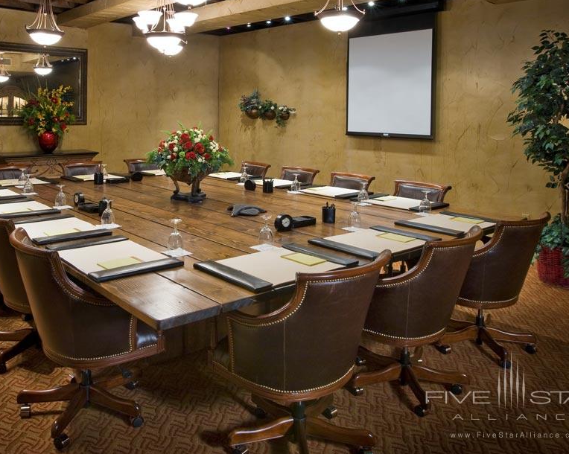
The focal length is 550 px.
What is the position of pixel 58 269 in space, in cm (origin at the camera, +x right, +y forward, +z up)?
(-89, 213, -17)

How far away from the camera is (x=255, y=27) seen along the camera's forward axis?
7720 millimetres

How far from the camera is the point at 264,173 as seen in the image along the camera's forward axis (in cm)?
544

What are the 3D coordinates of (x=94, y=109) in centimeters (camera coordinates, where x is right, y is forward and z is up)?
(-265, 743, 164)

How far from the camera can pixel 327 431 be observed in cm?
236

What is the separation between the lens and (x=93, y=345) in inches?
88.8

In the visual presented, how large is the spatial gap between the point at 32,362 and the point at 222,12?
4.69m

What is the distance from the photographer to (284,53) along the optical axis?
7444 millimetres

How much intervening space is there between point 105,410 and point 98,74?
5852 mm

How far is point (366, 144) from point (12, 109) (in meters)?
4.49

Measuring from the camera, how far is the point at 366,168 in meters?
6.70

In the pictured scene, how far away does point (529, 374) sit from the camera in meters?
3.18

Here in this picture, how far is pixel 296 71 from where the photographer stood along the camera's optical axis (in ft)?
24.0

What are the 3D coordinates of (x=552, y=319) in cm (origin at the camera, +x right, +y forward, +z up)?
(190, 404, -65)

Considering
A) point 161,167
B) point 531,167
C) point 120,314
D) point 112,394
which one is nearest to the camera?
point 120,314

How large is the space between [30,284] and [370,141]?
16.4 ft

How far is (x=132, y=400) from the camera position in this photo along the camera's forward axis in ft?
8.90

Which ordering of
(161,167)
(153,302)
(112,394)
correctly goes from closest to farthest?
1. (153,302)
2. (112,394)
3. (161,167)

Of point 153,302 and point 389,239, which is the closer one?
point 153,302

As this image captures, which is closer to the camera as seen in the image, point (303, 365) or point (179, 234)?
point (303, 365)

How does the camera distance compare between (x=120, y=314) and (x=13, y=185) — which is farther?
(x=13, y=185)

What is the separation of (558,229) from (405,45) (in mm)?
2611

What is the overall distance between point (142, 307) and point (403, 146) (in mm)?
4941
